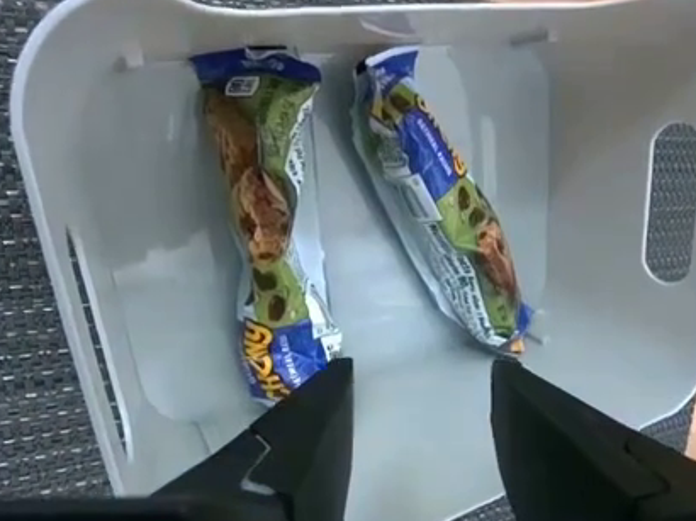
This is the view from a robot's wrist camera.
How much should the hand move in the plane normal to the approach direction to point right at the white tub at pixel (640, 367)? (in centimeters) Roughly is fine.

9 centimeters right and 4 centimeters down

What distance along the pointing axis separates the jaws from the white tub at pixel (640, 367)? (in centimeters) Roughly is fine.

about 9 centimeters

